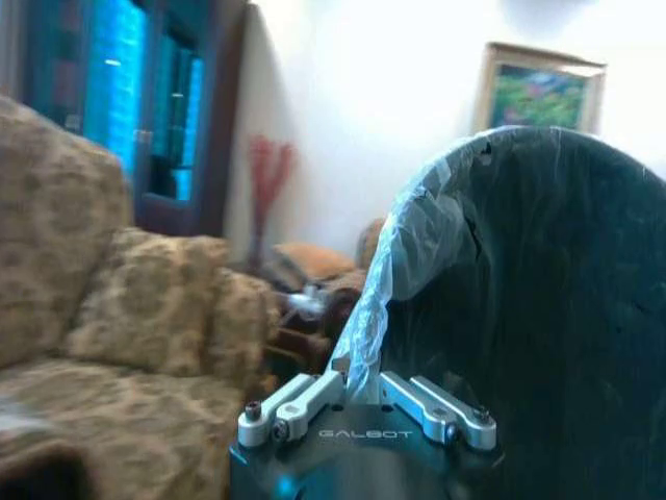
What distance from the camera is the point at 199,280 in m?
1.14

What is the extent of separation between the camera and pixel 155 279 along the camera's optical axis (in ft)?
3.63

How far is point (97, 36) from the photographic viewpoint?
2454mm

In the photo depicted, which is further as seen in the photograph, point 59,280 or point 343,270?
point 343,270

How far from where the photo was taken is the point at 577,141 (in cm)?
20.1

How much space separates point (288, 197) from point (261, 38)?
95.3 centimetres

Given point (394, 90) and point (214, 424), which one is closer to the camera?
point (214, 424)

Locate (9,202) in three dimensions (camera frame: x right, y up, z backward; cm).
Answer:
(-90.9, 10.4, -93.4)

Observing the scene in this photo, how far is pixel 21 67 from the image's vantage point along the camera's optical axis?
253.1 cm

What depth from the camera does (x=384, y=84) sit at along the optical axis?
97.93 inches

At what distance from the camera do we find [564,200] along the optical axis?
0.21 metres

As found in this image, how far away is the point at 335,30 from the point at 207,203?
1.35 m

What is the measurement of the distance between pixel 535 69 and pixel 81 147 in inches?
102.85

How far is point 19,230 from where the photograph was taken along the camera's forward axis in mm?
950

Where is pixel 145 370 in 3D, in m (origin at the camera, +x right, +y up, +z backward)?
(-0.584, -0.268, -1.023)

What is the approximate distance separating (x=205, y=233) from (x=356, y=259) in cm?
110.9

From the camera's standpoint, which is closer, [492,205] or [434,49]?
[492,205]
